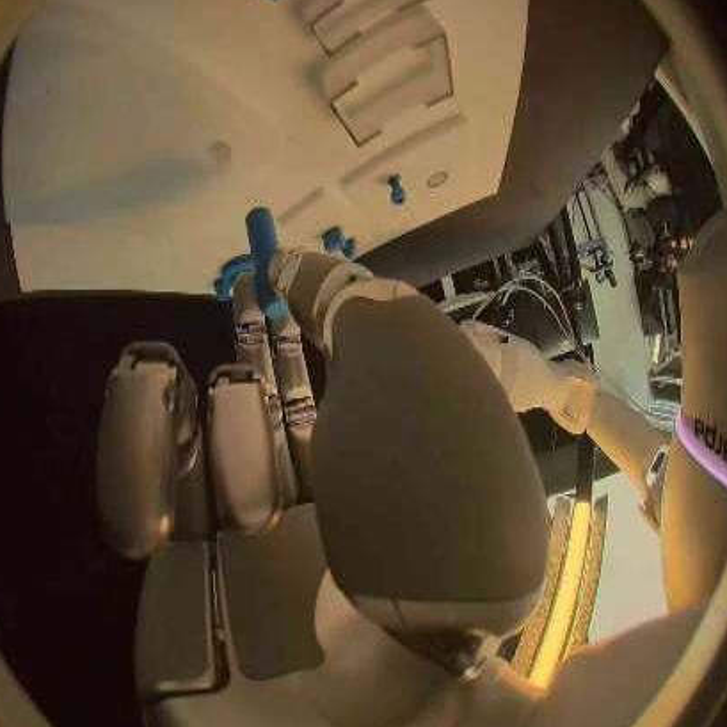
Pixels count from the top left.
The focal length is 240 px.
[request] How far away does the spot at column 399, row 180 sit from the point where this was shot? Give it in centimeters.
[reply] about 19.3cm
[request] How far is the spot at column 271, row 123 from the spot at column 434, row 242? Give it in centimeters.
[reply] about 34.6cm
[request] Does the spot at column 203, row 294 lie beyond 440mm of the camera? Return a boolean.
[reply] false
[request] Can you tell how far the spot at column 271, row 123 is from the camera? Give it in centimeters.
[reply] about 11.0cm
